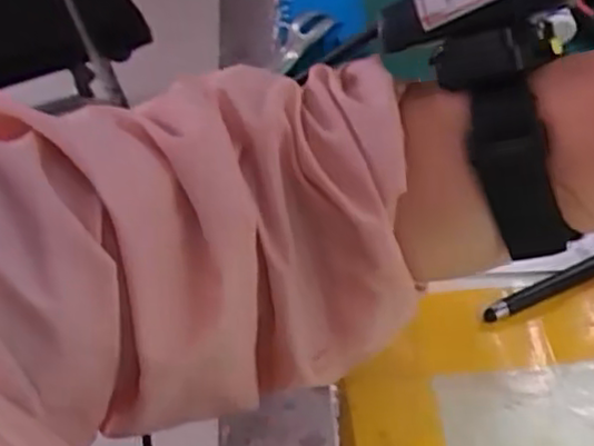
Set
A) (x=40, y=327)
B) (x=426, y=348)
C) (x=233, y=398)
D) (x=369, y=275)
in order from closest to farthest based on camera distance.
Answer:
1. (x=40, y=327)
2. (x=369, y=275)
3. (x=233, y=398)
4. (x=426, y=348)

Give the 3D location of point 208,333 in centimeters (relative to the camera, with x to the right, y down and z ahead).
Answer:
(-3.0, 3.8, 26.6)

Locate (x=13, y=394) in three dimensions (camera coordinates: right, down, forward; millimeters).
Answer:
(-87, 53, 246)

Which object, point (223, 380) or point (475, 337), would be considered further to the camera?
point (475, 337)

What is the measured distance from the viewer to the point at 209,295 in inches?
10.44

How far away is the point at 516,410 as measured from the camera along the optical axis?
34.2 cm

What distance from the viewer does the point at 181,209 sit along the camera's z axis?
0.882ft

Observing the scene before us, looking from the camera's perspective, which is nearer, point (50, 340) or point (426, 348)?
point (50, 340)

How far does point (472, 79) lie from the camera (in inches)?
10.82

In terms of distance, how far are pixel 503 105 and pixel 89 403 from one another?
0.181 m

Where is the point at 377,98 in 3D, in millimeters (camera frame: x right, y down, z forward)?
(31, -47, 287)

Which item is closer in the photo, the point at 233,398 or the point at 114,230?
the point at 114,230

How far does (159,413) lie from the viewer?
30.7 centimetres

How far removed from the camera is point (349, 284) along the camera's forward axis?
0.945 ft

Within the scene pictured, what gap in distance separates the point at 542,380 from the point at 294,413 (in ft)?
2.998

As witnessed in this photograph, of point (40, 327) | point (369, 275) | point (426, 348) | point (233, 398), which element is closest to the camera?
point (40, 327)

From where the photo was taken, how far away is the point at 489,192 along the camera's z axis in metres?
0.274

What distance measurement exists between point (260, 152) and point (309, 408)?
38.45 inches

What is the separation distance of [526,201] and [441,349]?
12.4 cm

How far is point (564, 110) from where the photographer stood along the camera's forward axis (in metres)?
0.253

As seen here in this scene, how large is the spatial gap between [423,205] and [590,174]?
6.2 centimetres

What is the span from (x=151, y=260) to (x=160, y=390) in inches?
2.03

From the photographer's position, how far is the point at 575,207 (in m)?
0.272
